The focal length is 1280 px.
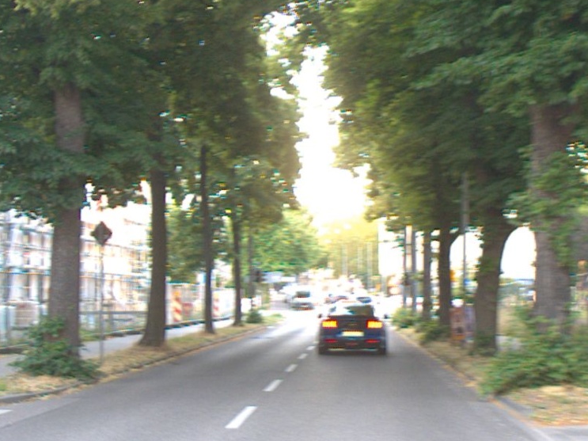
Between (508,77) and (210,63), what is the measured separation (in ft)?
48.4

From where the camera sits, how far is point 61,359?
23392 mm

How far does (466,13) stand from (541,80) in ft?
4.92

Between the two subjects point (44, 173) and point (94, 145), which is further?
point (94, 145)

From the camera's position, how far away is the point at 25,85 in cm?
2450

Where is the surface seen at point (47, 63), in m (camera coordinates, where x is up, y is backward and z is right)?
(2.61, -22.62, -4.33)

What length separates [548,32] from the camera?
1817 cm

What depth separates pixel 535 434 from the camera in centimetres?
1371

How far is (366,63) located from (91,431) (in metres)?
22.0

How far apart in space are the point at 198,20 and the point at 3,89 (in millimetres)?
9116

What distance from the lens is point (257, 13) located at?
31.0m

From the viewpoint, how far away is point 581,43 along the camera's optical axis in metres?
17.3

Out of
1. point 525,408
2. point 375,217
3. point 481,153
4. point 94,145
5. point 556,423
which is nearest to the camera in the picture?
point 556,423

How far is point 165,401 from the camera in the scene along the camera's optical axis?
18.7 meters

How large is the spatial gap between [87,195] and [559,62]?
31.1 feet

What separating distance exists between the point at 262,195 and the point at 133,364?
31.7 m

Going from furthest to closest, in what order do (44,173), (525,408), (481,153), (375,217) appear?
(375,217)
(481,153)
(44,173)
(525,408)

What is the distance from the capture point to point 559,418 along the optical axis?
14739 millimetres

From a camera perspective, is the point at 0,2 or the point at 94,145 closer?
the point at 0,2

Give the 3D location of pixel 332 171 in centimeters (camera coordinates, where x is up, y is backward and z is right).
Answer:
(247, -6766, 203)

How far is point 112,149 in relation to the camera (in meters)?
24.6

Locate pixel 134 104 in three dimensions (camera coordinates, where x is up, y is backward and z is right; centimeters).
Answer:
(225, -2632, -326)

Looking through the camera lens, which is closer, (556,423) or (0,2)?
(556,423)
